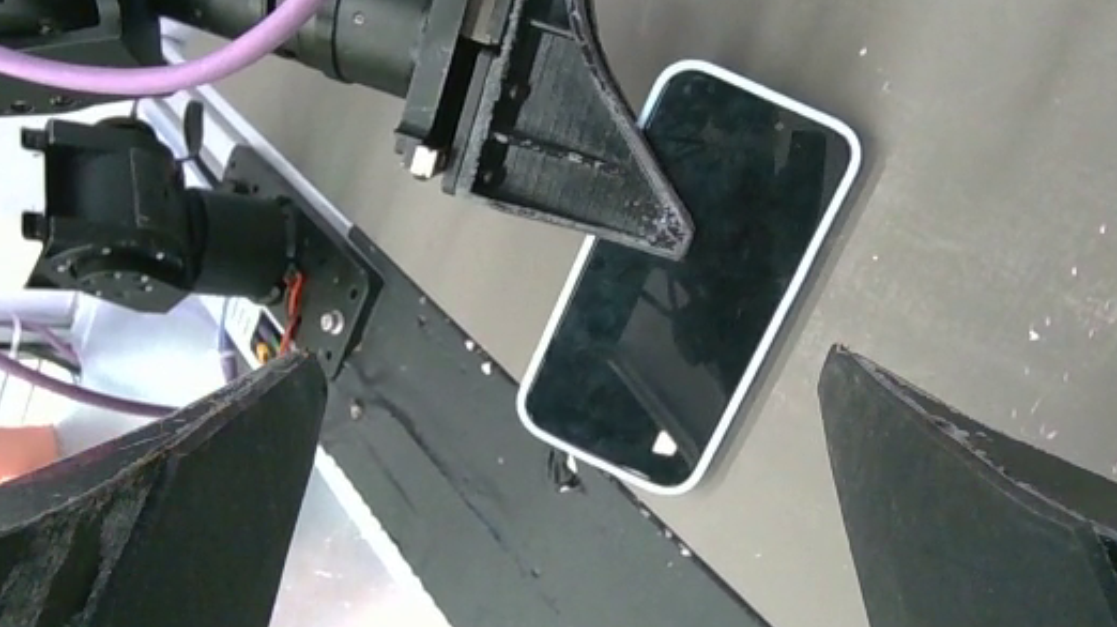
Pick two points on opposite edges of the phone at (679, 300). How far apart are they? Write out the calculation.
Real size ≈ 16.2 cm
Endpoints: (604, 469), (773, 93)
Size in the image = sqrt((773 - 604)^2 + (469 - 93)^2) = 412 px
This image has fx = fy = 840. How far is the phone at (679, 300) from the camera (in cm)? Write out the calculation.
Depth = focal length * real size / size in the image = 840 * 16.2 / 412 = 33.0 cm
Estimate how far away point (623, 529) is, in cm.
34.0
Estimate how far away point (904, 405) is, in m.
0.115
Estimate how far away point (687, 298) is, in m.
0.321
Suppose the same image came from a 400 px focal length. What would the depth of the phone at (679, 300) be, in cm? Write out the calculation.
Depth = focal length * real size / size in the image = 400 * 16.2 / 412 = 15.7 cm
